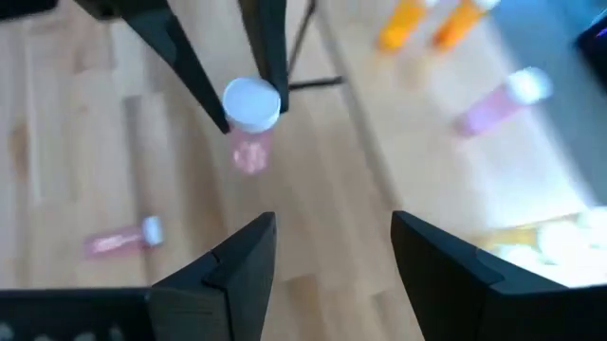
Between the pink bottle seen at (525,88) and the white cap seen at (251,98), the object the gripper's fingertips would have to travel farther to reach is the pink bottle.
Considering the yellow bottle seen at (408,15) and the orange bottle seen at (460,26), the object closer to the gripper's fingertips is the yellow bottle.
